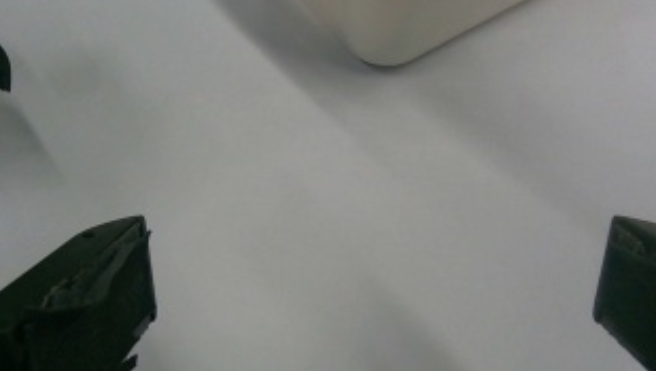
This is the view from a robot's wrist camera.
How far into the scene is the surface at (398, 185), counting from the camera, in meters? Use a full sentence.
From the viewpoint of this photo, the surface at (398, 185) is 0.195 m away.
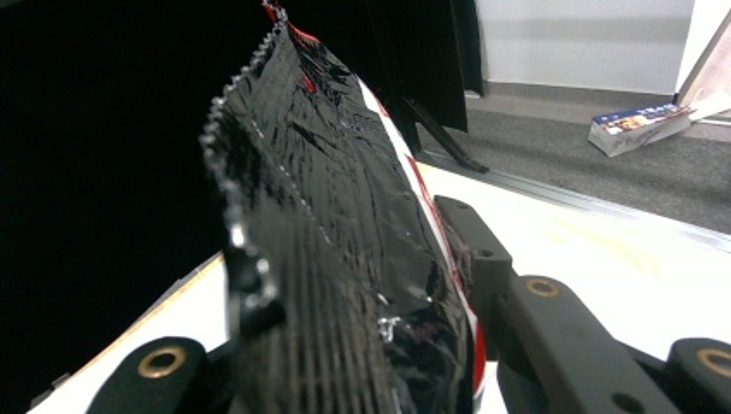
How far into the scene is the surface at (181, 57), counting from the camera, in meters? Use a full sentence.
From the viewpoint of this photo, the surface at (181, 57) is 0.918 m away.
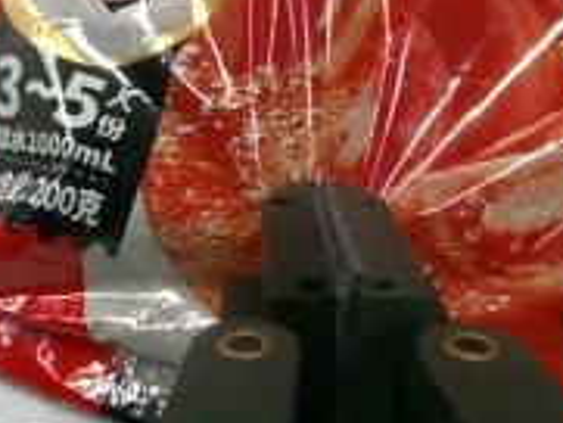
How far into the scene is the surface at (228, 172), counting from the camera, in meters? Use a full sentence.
From the viewpoint of this photo, the surface at (228, 172) is 0.105 m away.
